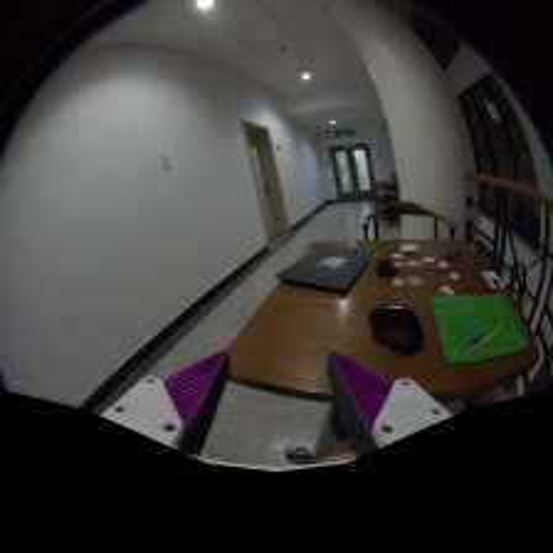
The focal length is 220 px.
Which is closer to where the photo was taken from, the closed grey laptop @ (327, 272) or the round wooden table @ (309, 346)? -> the round wooden table
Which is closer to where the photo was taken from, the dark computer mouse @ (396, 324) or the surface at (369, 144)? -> the dark computer mouse @ (396, 324)
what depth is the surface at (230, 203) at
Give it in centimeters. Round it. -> around 243 cm
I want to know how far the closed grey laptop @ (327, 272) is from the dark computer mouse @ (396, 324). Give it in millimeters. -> around 321 mm
